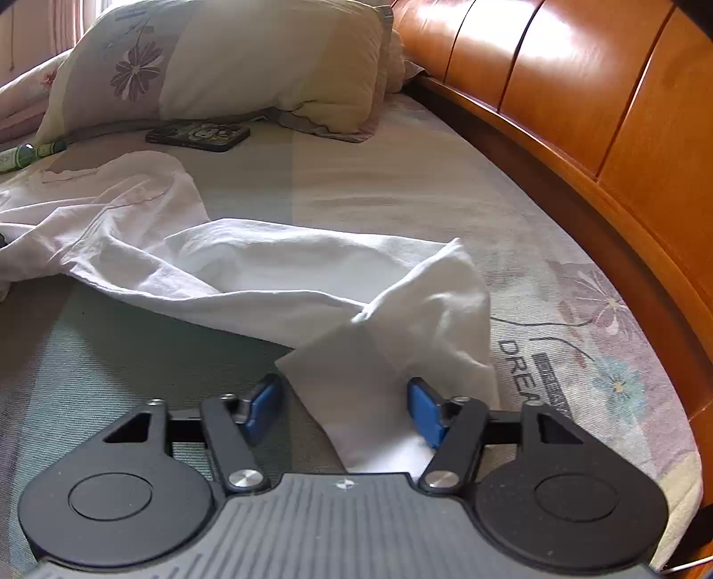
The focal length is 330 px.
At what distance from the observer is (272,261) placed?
16.0 cm

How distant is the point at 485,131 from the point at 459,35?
31.1cm

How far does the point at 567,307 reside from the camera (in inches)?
9.25

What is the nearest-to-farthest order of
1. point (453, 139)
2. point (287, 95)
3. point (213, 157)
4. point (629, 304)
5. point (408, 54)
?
point (629, 304)
point (213, 157)
point (287, 95)
point (453, 139)
point (408, 54)

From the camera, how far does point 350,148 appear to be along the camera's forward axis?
0.408 meters

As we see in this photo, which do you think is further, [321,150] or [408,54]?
[408,54]

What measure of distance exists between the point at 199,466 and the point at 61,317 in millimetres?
164

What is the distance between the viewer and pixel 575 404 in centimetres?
16.6

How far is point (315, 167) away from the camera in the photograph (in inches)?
14.00

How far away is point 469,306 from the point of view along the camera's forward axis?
5.59 inches

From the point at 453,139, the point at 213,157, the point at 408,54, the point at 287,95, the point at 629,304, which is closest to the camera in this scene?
the point at 629,304

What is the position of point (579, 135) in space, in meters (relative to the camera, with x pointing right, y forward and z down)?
(0.305, 0.308, -0.223)

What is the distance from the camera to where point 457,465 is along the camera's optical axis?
60 millimetres

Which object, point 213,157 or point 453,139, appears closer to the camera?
point 213,157

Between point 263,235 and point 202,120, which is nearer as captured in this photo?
point 263,235

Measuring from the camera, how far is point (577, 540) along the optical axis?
34 mm

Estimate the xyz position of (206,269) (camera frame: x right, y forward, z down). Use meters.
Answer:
(-0.072, 0.162, -0.019)

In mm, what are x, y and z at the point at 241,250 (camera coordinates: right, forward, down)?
(-51, 159, -28)

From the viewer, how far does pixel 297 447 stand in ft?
0.466

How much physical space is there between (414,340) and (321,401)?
1.86 inches

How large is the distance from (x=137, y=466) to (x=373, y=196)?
0.304 metres

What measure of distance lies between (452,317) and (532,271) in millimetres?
174

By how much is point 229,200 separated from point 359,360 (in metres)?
0.226
